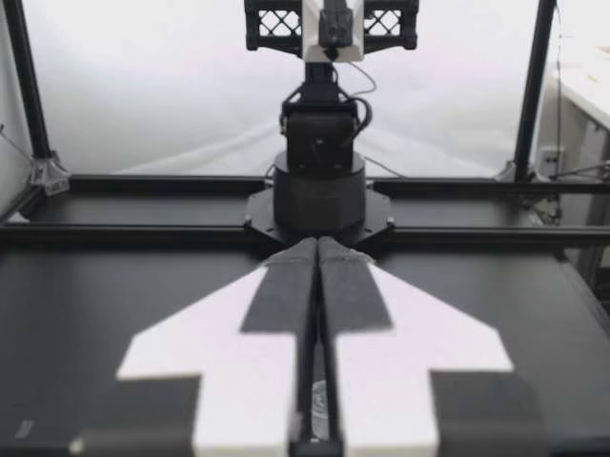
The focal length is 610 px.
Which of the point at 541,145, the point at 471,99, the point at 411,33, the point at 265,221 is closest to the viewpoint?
the point at 411,33

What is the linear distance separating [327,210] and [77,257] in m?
0.32

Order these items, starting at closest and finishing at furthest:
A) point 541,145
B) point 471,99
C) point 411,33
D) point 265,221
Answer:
point 411,33
point 265,221
point 471,99
point 541,145

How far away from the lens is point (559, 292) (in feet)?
2.29

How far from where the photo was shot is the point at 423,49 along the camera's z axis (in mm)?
1012

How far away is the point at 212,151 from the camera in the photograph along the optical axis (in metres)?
1.09

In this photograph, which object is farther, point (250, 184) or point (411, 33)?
point (250, 184)

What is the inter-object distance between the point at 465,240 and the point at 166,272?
1.260 feet

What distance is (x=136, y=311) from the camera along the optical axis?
660 mm

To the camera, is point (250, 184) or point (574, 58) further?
point (574, 58)

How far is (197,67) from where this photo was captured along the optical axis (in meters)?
1.02

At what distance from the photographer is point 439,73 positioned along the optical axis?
102.8 cm

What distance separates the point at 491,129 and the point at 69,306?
726 mm

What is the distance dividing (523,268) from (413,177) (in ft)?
0.96

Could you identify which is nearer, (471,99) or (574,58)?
(471,99)

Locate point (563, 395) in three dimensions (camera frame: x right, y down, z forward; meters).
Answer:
(0.216, 0.155, 0.549)

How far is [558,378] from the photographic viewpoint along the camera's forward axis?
0.57 meters

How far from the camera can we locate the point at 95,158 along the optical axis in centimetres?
101.9

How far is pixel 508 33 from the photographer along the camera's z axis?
38.28 inches

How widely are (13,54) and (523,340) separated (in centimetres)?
78.8

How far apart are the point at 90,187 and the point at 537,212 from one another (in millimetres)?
694

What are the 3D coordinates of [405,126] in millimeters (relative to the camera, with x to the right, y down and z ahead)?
(146, -177, 1089)

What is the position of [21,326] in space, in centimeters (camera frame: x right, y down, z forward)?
(-31.9, 10.7, 64.0)
